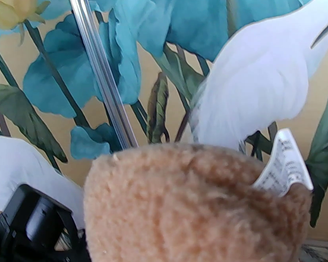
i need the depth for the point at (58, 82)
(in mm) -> 629
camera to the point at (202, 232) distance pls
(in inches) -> 3.0
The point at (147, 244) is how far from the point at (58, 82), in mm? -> 628
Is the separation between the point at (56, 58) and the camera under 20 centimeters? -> Nope
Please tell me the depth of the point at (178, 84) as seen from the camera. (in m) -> 0.588
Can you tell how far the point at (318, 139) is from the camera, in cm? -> 44.3
